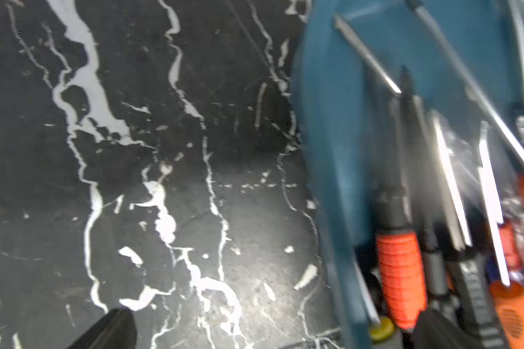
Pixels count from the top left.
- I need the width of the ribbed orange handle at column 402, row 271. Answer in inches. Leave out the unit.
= 0.7
